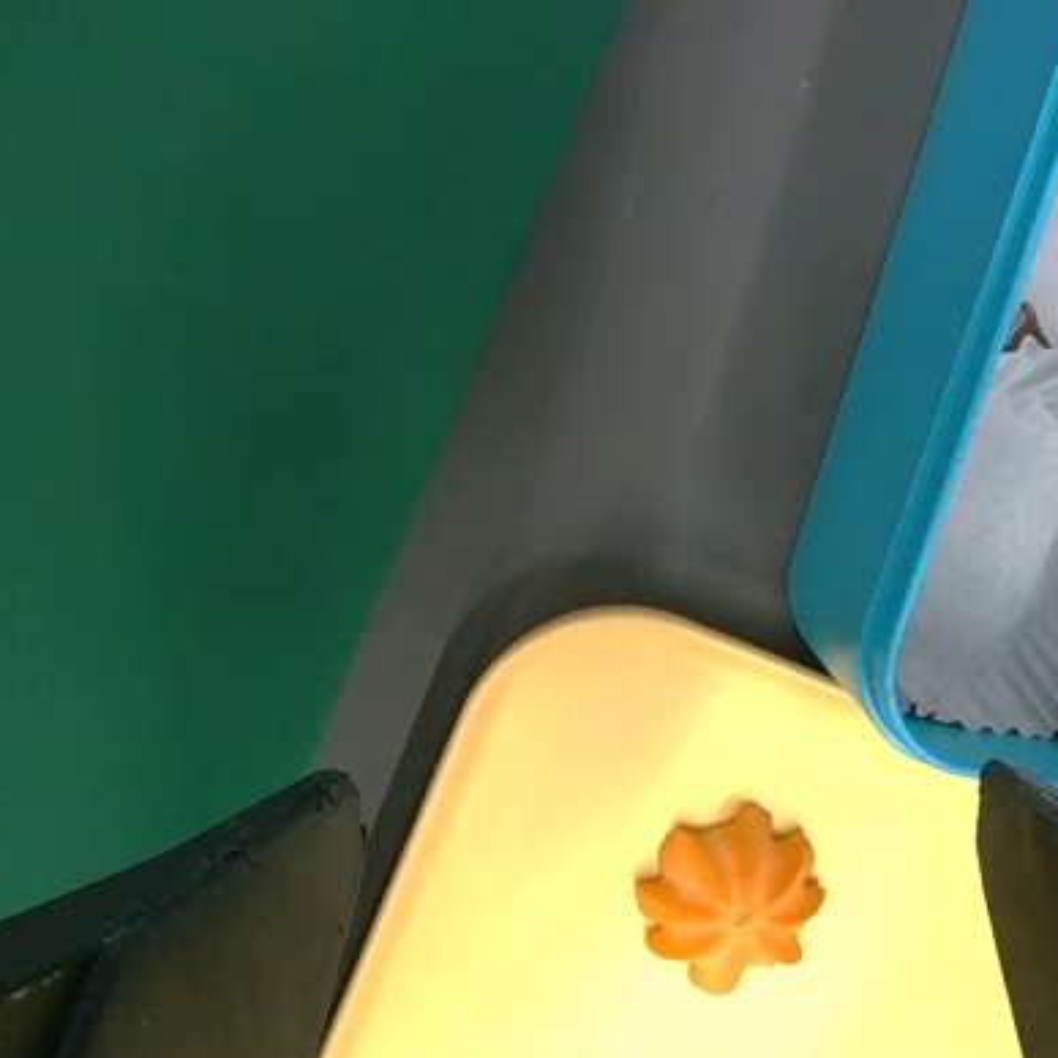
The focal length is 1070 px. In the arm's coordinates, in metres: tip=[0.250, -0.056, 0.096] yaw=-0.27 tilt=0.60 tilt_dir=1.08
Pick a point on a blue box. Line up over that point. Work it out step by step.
Blue box: at (1021, 74)
Going straight down, the gripper lands at: (614, 646)
Error right in the picture ≈ 0.063 m
Error up in the picture ≈ 0.101 m
Picture right, in the arm's axes = (cos(yaw), sin(yaw)) = (cos(-0.27), sin(-0.27)) = (0.964, -0.267)
Picture up, in the arm's axes = (-sin(yaw), cos(yaw)) = (0.267, 0.964)
Move = error right · picture right + error up · picture up = 0.063 · (0.964, -0.267) + 0.101 · (0.267, 0.964) = (0.088, 0.081) m
Target = tip + move = (0.250, -0.056) + (0.088, 0.081) = (0.338, 0.025) m
Length of the move = √(0.088² + 0.081²) = 0.120 m
Already lined up (within 0.02 m)? 0.120 ≥ 0.02, so no
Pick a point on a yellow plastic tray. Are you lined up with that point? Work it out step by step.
Yellow plastic tray: at (514, 1034)
Going straight down, the gripper lands at: (614, 646)
Error right in the picture ≈ -0.025 m
Error up in the picture ≈ -0.097 m
Picture right, in the arm's axes = (cos(yaw), sin(yaw)) = (cos(-0.27), sin(-0.27)) = (0.964, -0.267)
Picture up, in the arm's axes = (-sin(yaw), cos(yaw)) = (0.267, 0.964)
Move = error right · picture right + error up · picture up = -0.025 · (0.964, -0.267) + (-0.097) · (0.267, 0.964) = (-0.050, -0.087) m
Target = tip + move = (0.250, -0.056) + (-0.050, -0.087) = (0.200, -0.143) m
Length of the move = √((-0.050)² + (-0.087)²) = 0.100 m
Lined up (within 0.02 m)? 0.100 ≥ 0.02, so no
